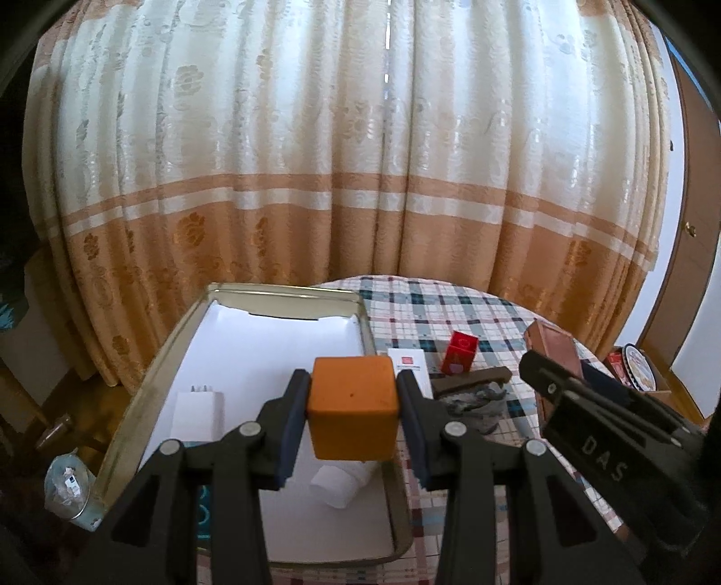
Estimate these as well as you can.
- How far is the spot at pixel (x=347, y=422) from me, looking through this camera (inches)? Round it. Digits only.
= 4
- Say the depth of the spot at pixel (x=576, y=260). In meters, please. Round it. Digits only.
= 0.57
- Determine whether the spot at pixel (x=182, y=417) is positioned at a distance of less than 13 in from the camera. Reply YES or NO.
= YES.
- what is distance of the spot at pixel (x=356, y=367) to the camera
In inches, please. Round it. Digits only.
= 5
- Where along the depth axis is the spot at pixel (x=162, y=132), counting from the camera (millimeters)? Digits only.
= 369
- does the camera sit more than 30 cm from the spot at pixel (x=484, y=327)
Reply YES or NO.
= YES.
